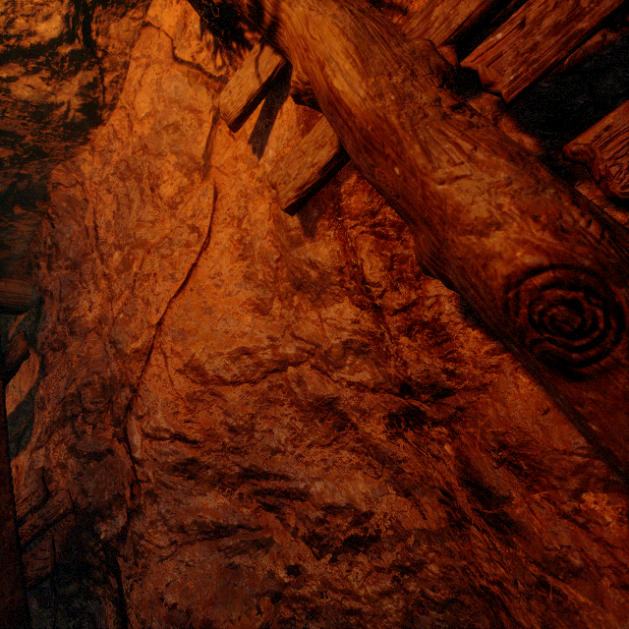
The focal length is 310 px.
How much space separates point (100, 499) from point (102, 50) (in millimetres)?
3477

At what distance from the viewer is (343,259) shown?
140 centimetres

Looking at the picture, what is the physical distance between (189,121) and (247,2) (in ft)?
4.75

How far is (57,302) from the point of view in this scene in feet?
10.7

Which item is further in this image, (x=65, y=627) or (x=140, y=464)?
(x=65, y=627)

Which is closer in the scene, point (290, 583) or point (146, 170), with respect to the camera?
point (290, 583)

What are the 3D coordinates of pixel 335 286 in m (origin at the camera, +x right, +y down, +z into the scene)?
(0.10, -0.13, 1.46)

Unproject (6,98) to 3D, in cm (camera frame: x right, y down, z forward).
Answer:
(-237, -166, 242)

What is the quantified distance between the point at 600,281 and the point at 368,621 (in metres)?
1.77

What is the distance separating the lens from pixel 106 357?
8.75 ft

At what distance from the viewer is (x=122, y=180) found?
2.76 metres

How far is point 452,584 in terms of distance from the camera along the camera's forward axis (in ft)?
4.12

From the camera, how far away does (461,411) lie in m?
1.07

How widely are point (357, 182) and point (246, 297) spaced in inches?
37.7

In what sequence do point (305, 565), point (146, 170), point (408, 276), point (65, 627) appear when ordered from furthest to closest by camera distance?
point (65, 627), point (146, 170), point (305, 565), point (408, 276)

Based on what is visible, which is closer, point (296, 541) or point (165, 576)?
point (296, 541)

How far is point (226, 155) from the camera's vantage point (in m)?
2.20

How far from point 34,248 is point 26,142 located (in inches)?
49.3

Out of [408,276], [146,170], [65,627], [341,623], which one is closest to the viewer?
[408,276]

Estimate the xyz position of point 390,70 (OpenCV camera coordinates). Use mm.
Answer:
(209, -670, 862)

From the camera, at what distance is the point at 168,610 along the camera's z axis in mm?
1901

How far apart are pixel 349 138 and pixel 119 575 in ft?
10.1

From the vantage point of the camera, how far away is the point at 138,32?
2.48 metres
